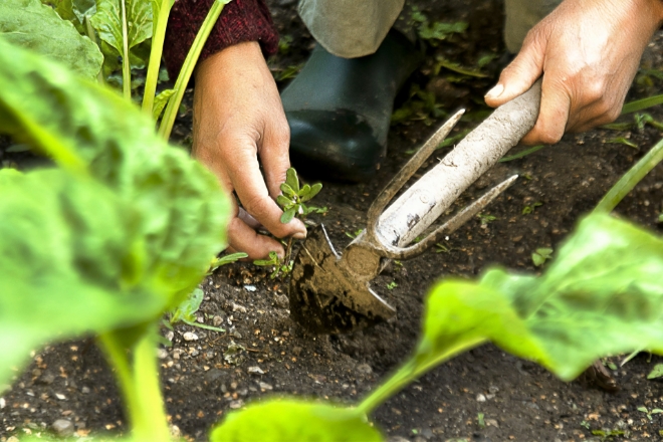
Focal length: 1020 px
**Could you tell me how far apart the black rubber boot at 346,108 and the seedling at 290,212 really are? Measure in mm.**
322 mm

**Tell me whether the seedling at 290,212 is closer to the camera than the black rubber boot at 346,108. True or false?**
True

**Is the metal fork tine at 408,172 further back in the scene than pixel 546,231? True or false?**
False

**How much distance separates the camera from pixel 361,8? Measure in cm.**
104.7 cm

